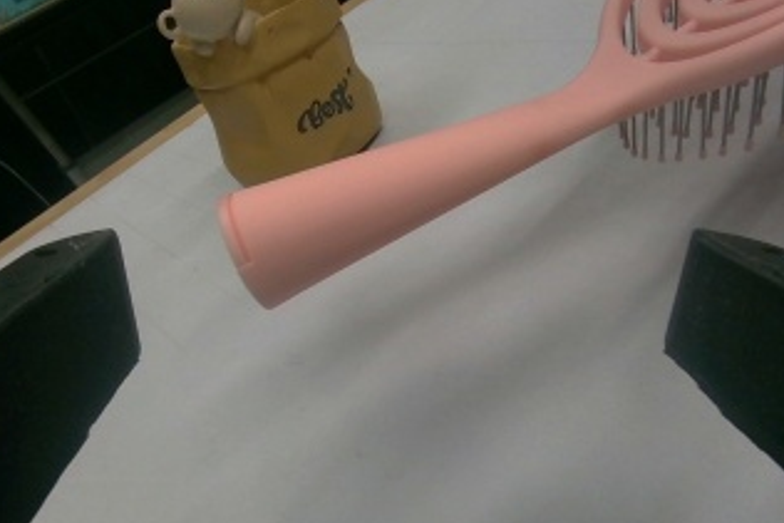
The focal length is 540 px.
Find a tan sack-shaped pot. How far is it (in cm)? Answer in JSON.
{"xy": [284, 90], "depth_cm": 22.7}
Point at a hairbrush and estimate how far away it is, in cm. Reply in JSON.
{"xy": [698, 40], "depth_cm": 12.0}
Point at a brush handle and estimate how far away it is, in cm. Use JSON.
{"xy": [306, 221], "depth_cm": 12.4}
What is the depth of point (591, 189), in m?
0.190
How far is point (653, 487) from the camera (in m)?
0.115
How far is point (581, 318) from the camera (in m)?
0.152
